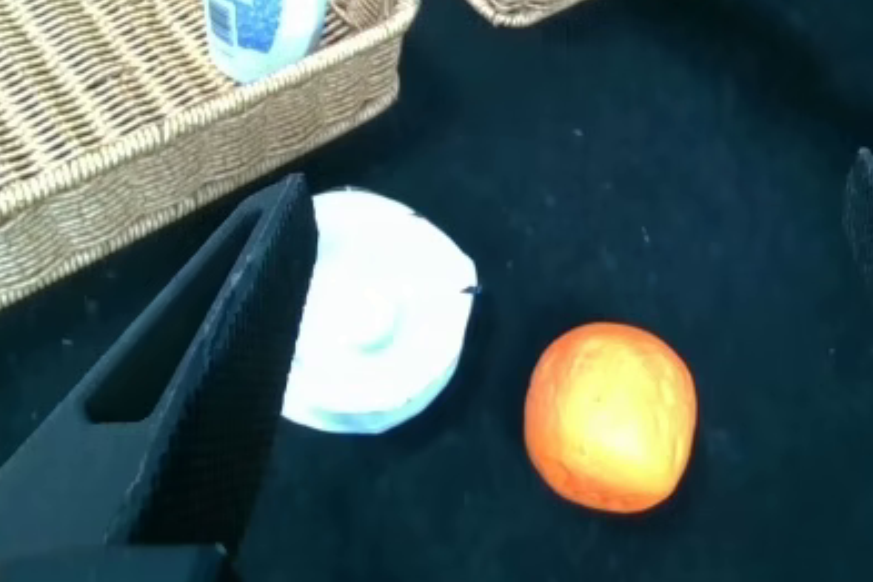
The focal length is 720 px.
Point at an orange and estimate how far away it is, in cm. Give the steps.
Pixel: (611, 403)
Edges: (595, 506), (625, 324)
Span in the image = sqrt((625 - 595)^2 + (506 - 324)^2) = 184 px
Actual span ≈ 7.2 cm
Distance = focal length * actual span / span in the image = 720 * 7.2 / 184 = 28.2 cm
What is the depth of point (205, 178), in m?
0.33
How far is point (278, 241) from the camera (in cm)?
10.2
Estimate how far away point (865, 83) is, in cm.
50.9
